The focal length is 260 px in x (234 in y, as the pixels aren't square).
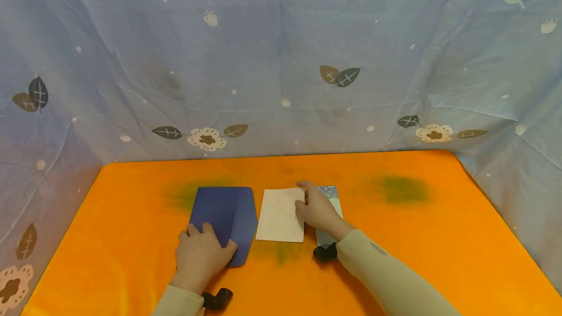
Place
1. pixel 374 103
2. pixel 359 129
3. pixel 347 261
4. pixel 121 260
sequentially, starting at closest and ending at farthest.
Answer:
pixel 347 261
pixel 121 260
pixel 374 103
pixel 359 129

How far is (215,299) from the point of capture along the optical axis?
44.1 cm

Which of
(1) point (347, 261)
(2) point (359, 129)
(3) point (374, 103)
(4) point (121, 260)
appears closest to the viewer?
(1) point (347, 261)

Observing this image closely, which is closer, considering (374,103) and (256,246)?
(256,246)

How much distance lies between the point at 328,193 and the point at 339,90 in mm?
278

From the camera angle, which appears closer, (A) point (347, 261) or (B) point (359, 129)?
(A) point (347, 261)

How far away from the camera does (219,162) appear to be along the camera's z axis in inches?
28.50

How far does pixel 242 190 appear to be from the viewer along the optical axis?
65.2 centimetres

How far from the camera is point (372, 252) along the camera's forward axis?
417 millimetres

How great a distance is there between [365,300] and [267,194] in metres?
0.324

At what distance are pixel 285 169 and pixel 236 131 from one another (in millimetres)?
170

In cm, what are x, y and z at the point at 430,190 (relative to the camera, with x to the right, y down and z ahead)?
(39.3, 9.3, 64.3)

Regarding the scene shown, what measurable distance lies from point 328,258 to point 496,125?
0.543 m

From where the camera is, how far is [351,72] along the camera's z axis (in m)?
0.537

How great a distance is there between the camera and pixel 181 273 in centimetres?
42.5

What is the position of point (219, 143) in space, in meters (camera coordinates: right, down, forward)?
(-0.160, -0.041, 0.687)

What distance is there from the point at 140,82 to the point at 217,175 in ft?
0.947

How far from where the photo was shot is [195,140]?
0.671 m

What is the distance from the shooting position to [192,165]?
719 millimetres

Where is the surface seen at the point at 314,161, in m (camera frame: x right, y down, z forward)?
(0.094, 0.011, 0.718)

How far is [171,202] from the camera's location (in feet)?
2.054

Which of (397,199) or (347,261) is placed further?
(397,199)

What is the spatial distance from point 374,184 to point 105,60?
650mm
